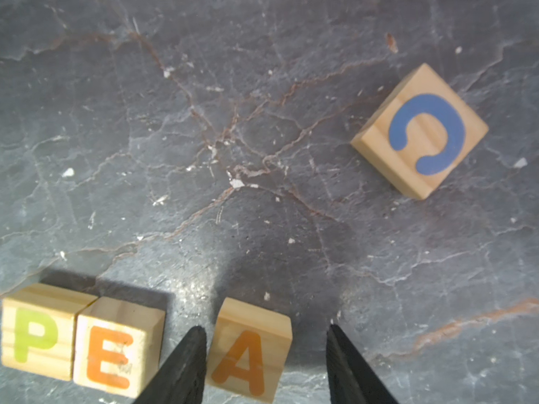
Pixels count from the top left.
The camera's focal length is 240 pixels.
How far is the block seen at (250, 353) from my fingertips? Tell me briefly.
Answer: Around 0.4 inches to the block seen at (250, 353).
